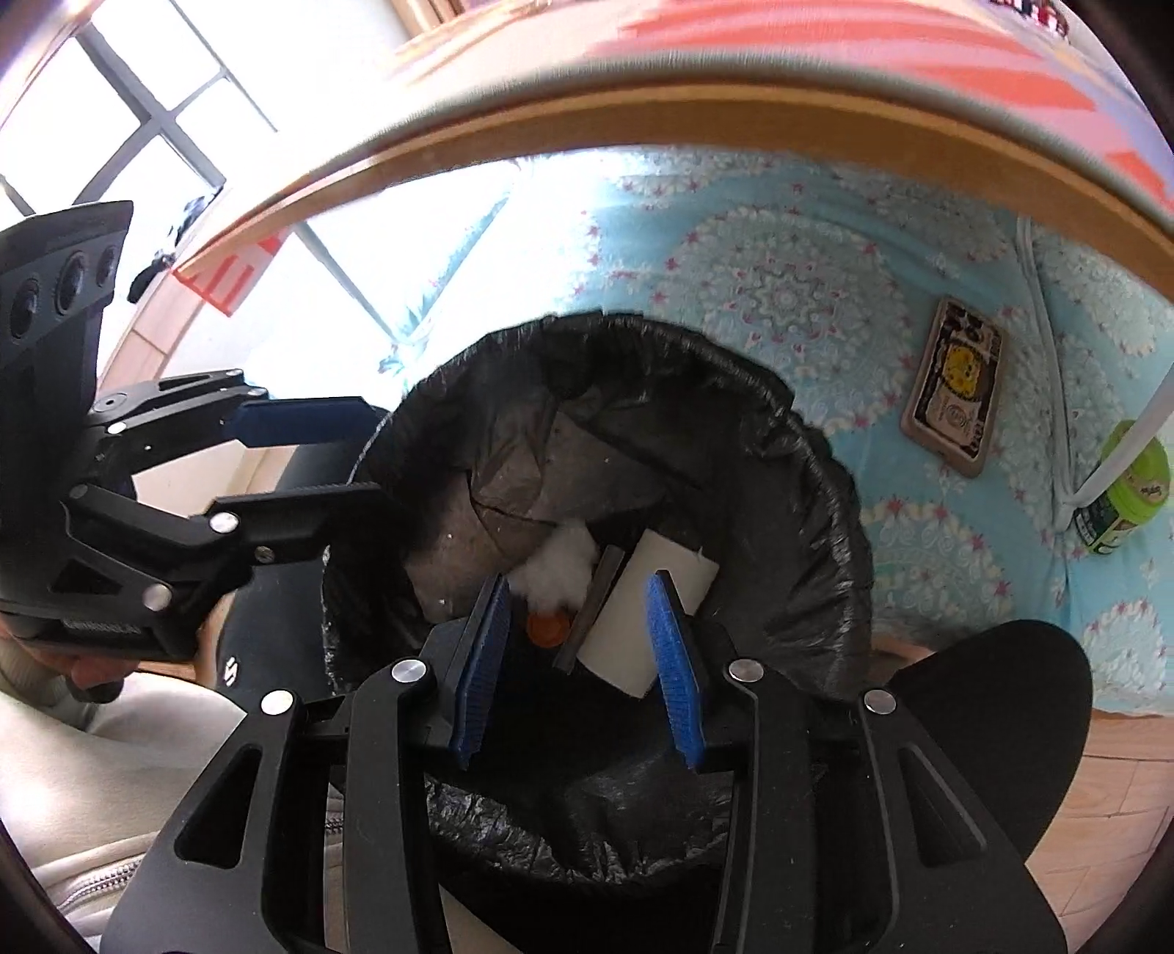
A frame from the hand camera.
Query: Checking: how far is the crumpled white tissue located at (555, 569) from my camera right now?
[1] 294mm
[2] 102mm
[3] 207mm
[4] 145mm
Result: [1] 294mm
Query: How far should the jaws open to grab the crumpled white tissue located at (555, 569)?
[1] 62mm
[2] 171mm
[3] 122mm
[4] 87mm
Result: [1] 62mm
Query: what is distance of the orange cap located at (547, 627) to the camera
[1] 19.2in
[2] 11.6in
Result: [2] 11.6in
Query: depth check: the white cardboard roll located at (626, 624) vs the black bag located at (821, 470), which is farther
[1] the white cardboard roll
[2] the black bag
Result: [1] the white cardboard roll
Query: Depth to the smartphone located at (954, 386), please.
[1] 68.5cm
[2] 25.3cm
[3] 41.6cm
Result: [2] 25.3cm
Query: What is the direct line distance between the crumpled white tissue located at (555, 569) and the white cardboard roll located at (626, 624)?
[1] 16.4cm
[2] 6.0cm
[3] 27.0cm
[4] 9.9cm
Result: [2] 6.0cm
